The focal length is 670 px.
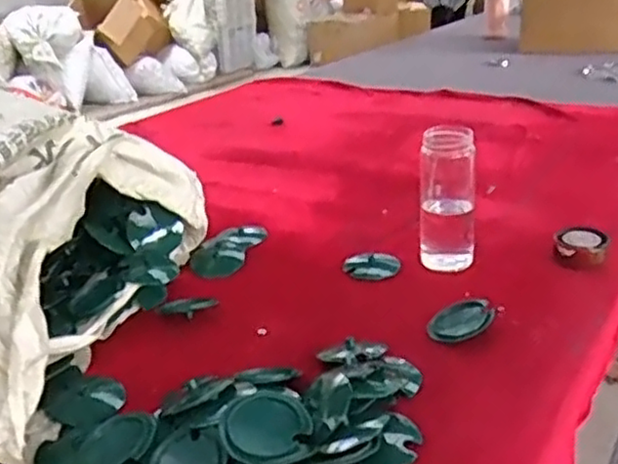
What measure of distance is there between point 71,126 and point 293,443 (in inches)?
20.44

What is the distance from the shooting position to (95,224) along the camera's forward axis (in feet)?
2.936

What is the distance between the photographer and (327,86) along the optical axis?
198.0 cm

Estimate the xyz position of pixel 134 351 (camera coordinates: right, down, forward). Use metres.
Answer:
(-0.199, 0.136, 0.768)

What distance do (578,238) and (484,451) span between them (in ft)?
1.190

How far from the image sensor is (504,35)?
108.28 inches

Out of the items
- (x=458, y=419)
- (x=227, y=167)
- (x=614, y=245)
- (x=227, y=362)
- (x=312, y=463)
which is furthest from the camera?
(x=227, y=167)

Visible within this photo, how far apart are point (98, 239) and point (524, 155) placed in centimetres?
75.1

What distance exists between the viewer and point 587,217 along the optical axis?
906 millimetres

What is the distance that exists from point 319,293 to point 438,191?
0.705 ft

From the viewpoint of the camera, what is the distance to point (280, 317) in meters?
0.833

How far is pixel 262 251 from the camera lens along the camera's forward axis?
1.017 m

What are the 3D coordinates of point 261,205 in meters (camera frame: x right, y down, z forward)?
(-0.082, -0.045, 1.158)

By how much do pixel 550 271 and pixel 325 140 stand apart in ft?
2.678

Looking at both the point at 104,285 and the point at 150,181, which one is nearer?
the point at 104,285

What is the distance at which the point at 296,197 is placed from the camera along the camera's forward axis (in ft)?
3.909

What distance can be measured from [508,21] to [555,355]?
2268 millimetres

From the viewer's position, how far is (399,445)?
23.53 inches

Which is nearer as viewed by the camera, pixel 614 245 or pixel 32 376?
pixel 32 376

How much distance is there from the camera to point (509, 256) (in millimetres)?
896

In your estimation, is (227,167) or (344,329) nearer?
(344,329)

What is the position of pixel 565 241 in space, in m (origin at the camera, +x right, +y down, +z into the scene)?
(0.338, 0.013, 0.887)

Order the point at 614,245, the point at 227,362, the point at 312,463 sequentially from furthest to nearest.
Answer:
the point at 614,245
the point at 227,362
the point at 312,463
